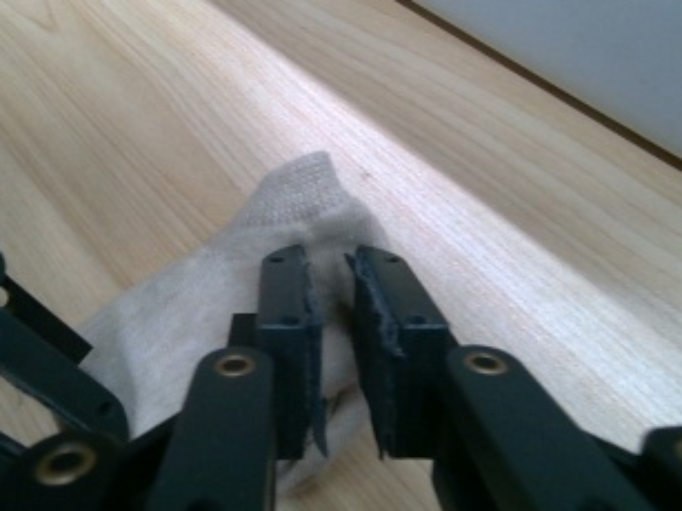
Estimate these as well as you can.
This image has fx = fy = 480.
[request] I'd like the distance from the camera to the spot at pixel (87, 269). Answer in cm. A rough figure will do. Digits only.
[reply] 14
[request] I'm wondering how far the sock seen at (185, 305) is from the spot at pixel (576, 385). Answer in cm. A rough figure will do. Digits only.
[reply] 10
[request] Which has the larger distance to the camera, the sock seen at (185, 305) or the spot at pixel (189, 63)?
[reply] spot at pixel (189, 63)
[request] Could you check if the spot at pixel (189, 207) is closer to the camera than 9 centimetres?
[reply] no
